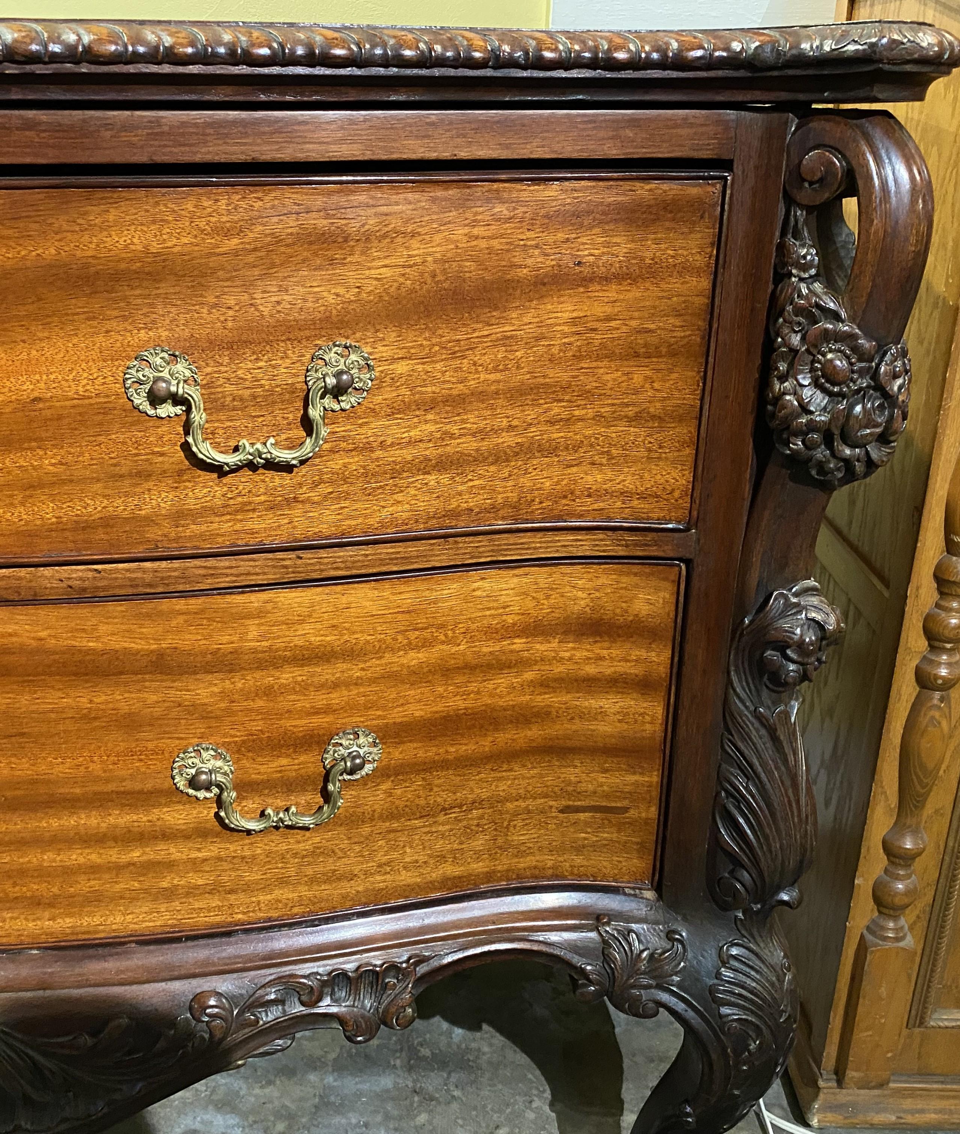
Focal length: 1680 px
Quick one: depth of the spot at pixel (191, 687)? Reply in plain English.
The distance from the camera to the spot at pixel (191, 687) is 94.0 centimetres.
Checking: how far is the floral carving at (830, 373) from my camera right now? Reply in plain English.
The distance between the camera and the floral carving at (830, 373) comes out to 89.4 centimetres.
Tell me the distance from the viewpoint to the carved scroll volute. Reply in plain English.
From the lens, the carved scroll volute is about 88.6 centimetres away.
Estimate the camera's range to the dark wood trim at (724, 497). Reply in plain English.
Seen from the camera, the dark wood trim at (724, 497) lies at a depth of 94.8 centimetres.
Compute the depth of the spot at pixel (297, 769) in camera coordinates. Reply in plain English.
In camera coordinates, the spot at pixel (297, 769) has a depth of 97.5 centimetres.
